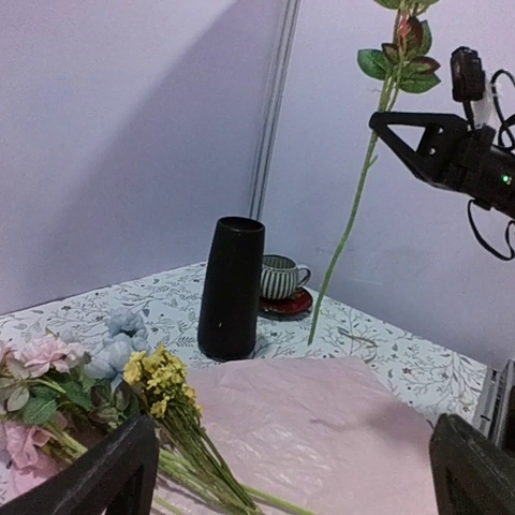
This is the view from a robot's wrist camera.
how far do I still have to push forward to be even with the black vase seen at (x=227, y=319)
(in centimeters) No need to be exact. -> 37 cm
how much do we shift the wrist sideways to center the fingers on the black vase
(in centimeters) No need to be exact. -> Left 10 cm
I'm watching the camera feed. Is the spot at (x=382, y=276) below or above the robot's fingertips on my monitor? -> Above
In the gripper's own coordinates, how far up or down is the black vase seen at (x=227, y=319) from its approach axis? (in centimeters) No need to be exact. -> Down 23 cm
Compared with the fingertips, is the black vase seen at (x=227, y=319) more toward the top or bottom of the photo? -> Top
